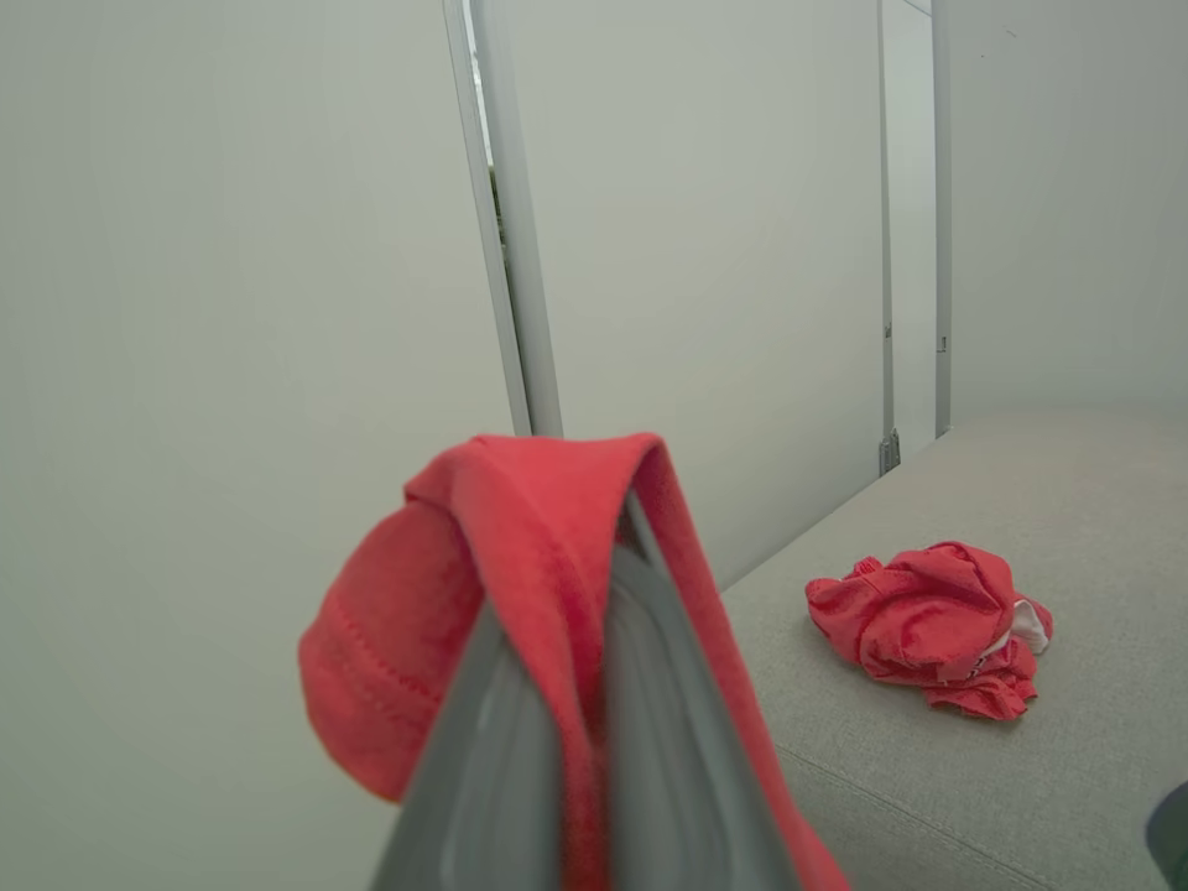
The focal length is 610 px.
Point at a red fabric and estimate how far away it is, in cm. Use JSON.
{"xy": [912, 616], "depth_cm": 46.5}
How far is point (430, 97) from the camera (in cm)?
62.1
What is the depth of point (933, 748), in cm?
43.0
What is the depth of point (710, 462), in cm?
104.5
